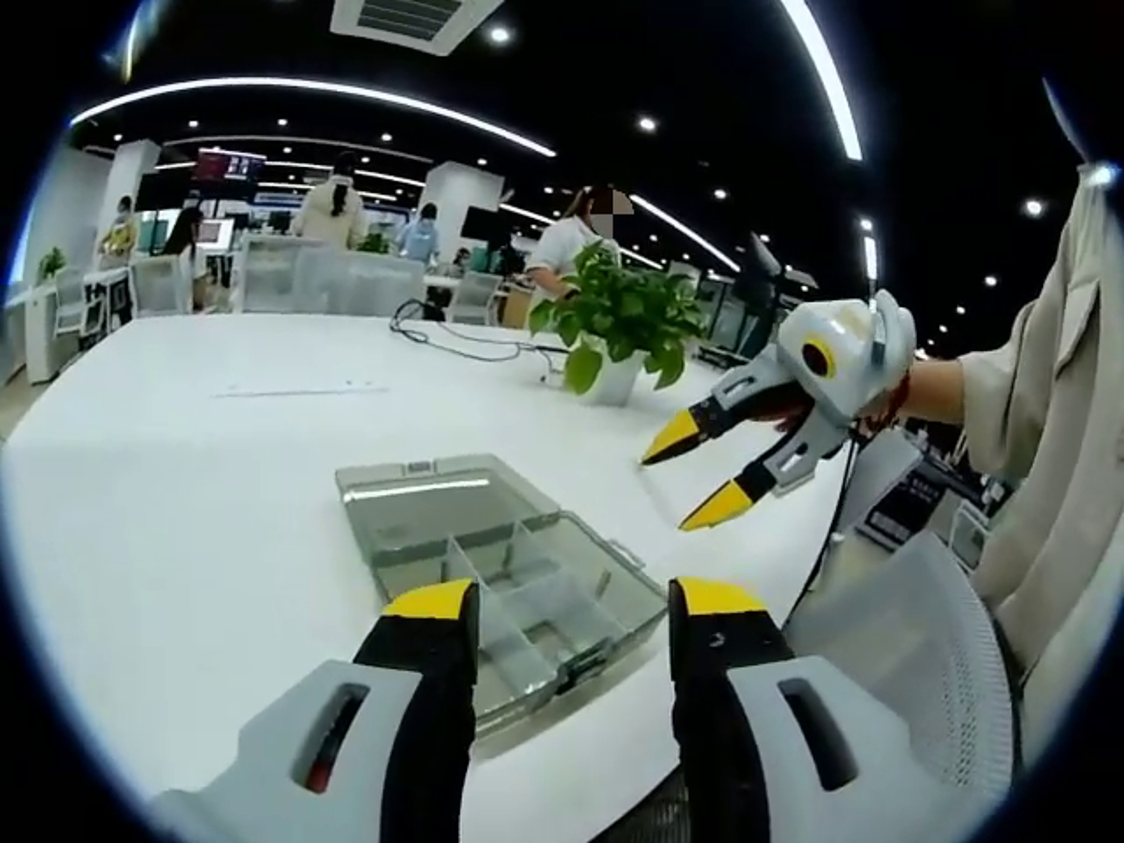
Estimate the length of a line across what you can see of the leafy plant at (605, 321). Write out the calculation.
True size ≈ 27.0 cm
Endpoints: (561, 299), (684, 360)
Size in pixels = √((684 - 561)² + (360 - 299)²) = 137 px
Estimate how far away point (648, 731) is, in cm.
16.1
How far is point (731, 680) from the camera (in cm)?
5.5
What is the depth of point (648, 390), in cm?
100.6
